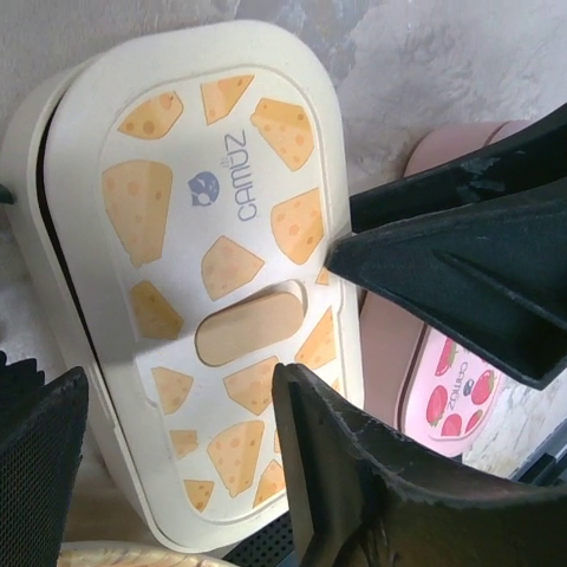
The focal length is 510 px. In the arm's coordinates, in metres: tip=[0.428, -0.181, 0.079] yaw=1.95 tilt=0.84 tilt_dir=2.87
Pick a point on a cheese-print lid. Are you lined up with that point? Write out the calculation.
Cheese-print lid: pixel (196, 188)
Going straight down, the gripper lands at: (164, 356)
Error right in the image ≈ 0.009 m
Error up in the image ≈ 0.052 m
Image right, in the arm's axes = (cos(yaw), sin(yaw)) = (cos(1.95), sin(1.95)) = (-0.370, 0.929)
Image up, in the arm's axes = (-sin(yaw), cos(yaw)) = (-0.929, -0.370)
Move = error right × image right + error up × image up = 0.009 × (-0.370, 0.929) + 0.052 × (-0.929, -0.370) = (-0.052, -0.011) m
Goal = tip + move = (0.428, -0.181) + (-0.052, -0.011) = (0.376, -0.192) m
Length of the move = √((-0.052)² + (-0.011)²) = 0.053 m
Lined up (within 0.02 m)? 0.053 ≥ 0.02, so no
